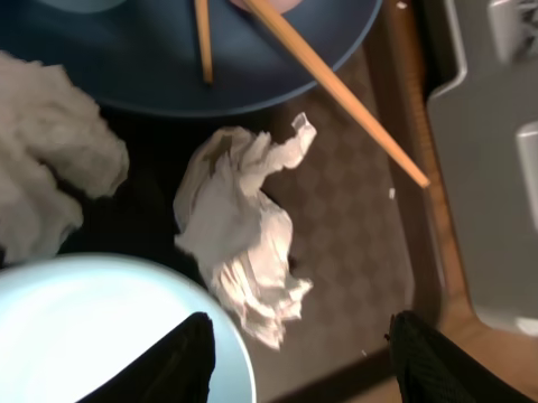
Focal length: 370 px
Could you work out how far sideways the hand needs to shift to line up with the white tissue near (258, 278) in centimetres? Round it. Use a full sentence.
The sideways correction needed to align the end effector with the white tissue near (258, 278) is 2 cm left.
From the tips of the fingers, how far forward along the approach axis is the white tissue near (258, 278) in centimetres? Round it. Use a full sentence.
The fingertips would draw even with the white tissue near (258, 278) after a forward move of 6 cm.
